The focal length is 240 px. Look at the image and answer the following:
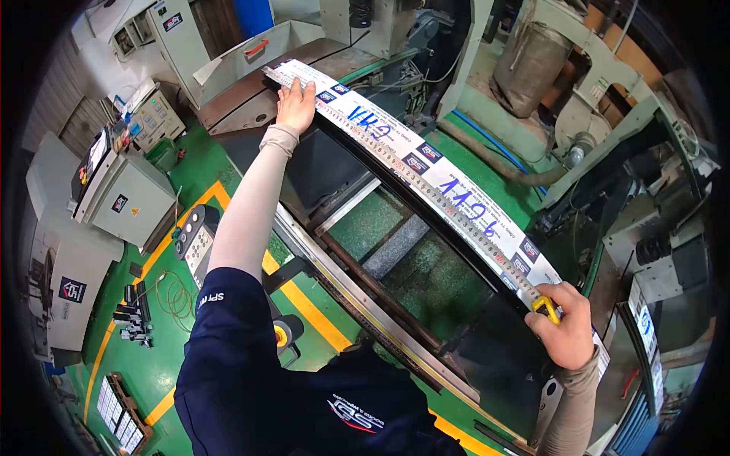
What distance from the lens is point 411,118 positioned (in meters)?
1.121

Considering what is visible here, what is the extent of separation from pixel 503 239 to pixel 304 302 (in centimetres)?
141.8

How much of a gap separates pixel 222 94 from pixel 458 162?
6.094 feet

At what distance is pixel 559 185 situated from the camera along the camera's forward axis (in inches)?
41.55

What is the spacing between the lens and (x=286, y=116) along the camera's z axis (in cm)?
36.3

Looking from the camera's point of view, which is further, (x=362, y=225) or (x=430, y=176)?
(x=362, y=225)

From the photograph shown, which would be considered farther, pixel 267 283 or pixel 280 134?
pixel 267 283

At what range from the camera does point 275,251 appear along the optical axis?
1.587 m

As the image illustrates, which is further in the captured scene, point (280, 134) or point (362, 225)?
point (362, 225)

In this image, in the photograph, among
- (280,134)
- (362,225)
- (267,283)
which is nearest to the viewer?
(280,134)

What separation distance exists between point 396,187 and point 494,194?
180.0cm

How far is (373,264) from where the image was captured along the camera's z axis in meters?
1.400

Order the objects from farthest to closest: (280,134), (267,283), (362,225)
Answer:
(362,225), (267,283), (280,134)

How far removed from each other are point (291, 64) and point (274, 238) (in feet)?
4.344

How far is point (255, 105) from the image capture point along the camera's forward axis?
1.649 feet

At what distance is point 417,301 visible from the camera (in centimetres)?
148.4

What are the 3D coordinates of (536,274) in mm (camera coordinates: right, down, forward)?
(281, 75, 321)

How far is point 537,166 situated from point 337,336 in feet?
8.046

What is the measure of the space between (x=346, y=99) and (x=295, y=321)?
0.556m

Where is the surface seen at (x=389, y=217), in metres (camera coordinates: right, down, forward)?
(0.132, -0.090, 1.696)

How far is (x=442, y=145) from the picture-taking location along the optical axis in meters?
1.956

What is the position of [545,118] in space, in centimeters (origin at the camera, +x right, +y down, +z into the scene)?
(186.9, -120.3, 177.6)

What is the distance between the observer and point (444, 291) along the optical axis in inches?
59.69
